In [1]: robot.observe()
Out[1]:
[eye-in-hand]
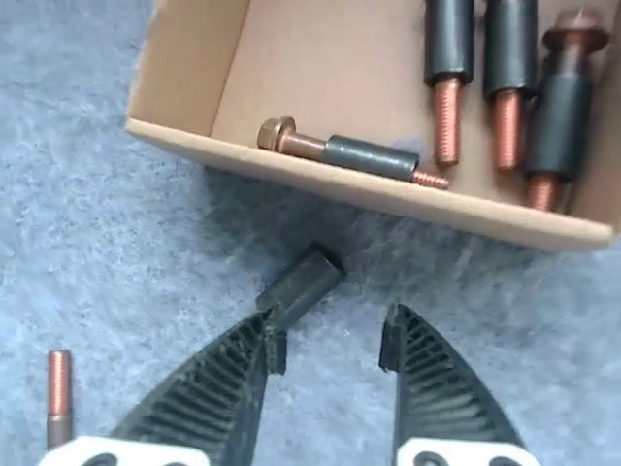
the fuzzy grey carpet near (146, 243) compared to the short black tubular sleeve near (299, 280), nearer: The short black tubular sleeve.
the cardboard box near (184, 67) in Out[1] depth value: 17.0 centimeters.
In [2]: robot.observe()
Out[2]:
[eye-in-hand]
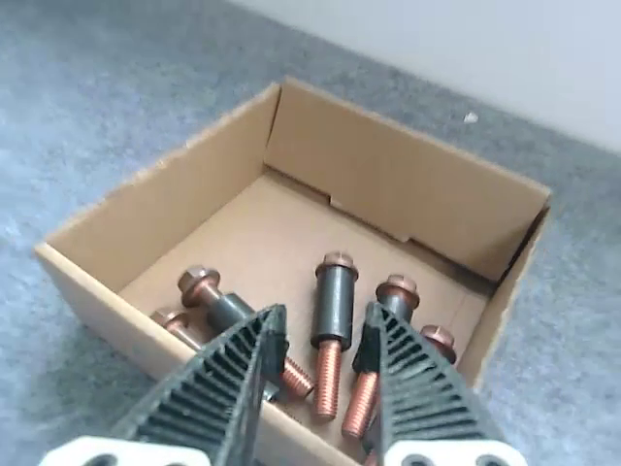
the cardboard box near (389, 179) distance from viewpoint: 23.0 centimeters.
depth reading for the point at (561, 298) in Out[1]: 15.5 centimeters.
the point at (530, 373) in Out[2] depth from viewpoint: 19.7 centimeters.
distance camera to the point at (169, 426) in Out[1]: 8.1 centimeters.
